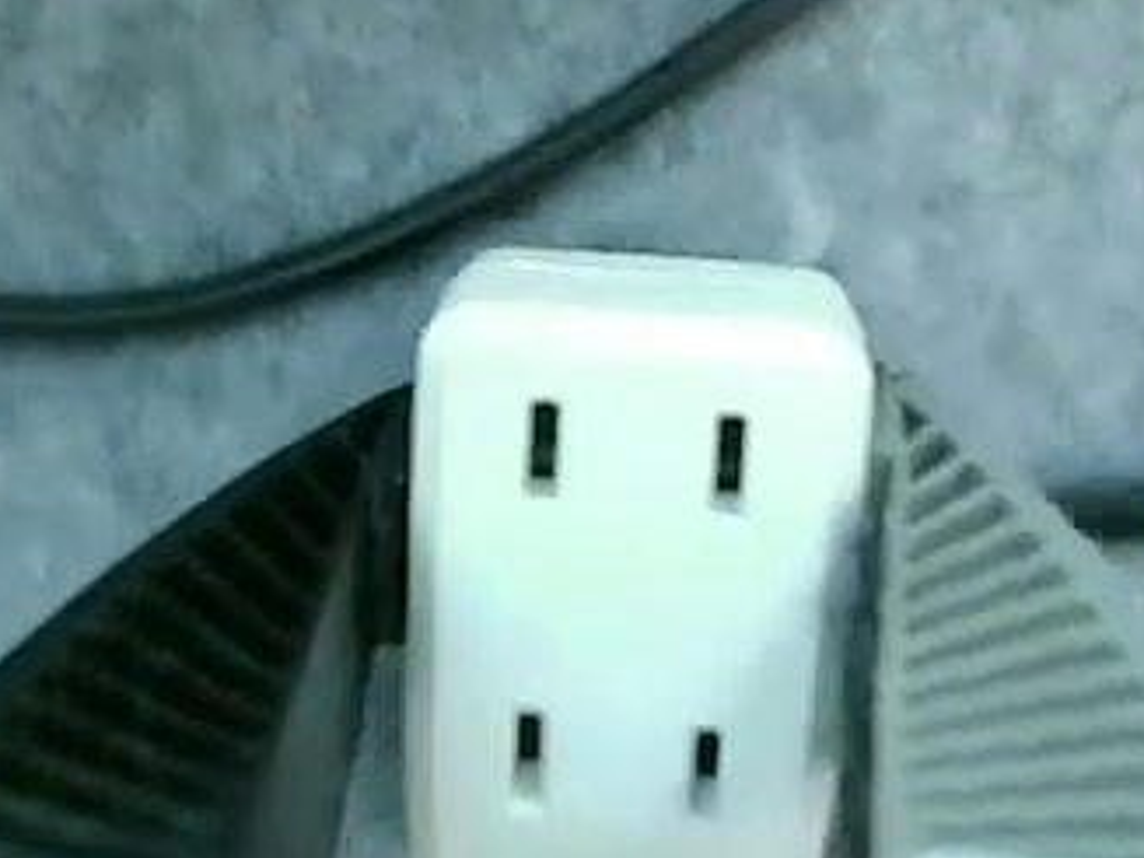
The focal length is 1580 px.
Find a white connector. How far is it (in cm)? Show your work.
Position in the image: (641, 429)
Edge pixels: (411, 627), (833, 653)
Size in the image = sqrt((833 - 411)^2 + (653 - 627)^2) = 423 px
Actual size ≈ 2.9 cm
Distance = focal length * actual size / size in the image = 1580 * 2.9 / 423 = 10.8 cm
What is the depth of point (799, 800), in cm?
10.9
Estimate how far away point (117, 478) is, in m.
0.13
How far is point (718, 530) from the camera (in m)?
0.10
